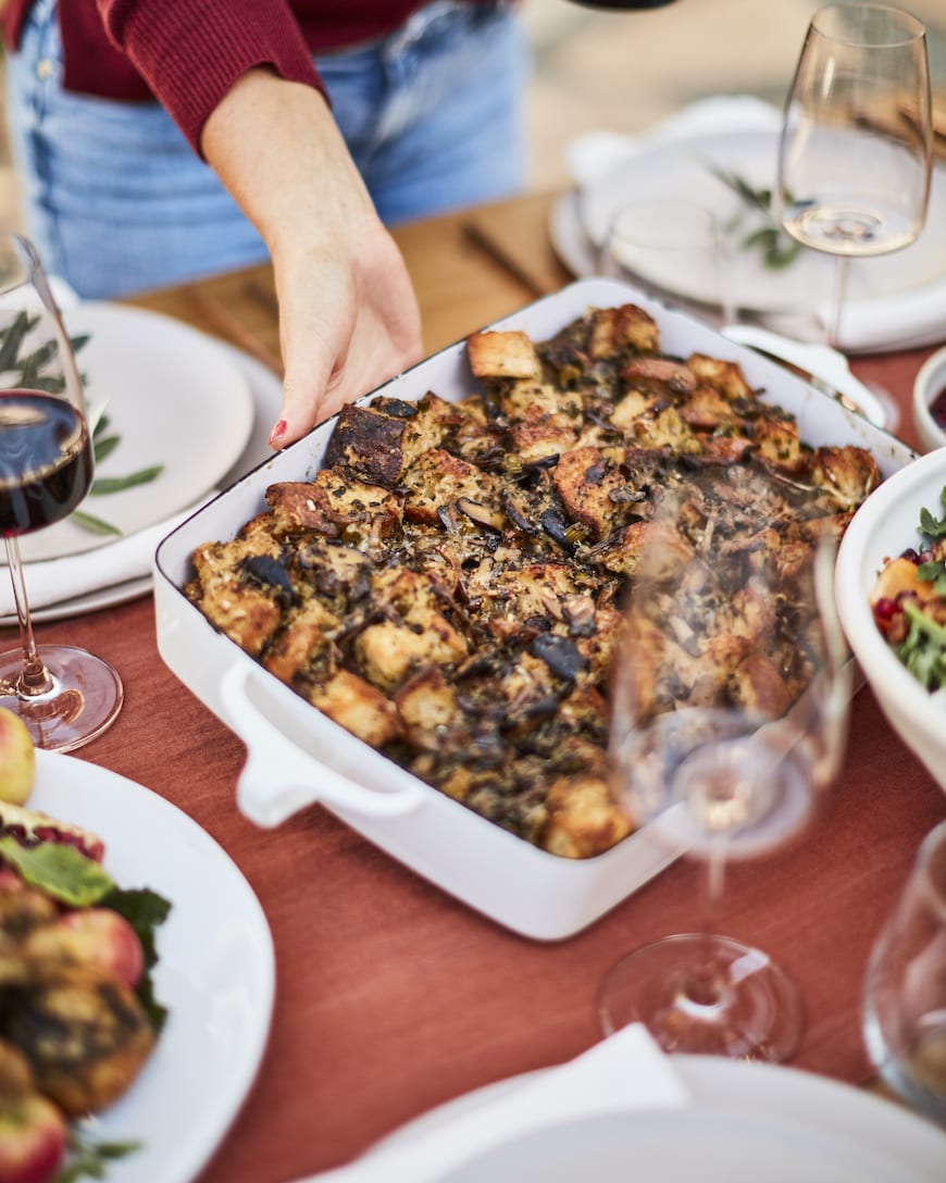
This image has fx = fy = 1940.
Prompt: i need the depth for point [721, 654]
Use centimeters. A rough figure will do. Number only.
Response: 82

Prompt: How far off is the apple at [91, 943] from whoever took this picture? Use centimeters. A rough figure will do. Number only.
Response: 74

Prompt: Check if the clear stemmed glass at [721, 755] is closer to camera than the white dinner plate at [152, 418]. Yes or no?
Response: Yes

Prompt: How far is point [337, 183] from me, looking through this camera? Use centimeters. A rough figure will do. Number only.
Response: 106

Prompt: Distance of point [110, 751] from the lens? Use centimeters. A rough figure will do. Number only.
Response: 90

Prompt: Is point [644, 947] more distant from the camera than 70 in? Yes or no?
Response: No

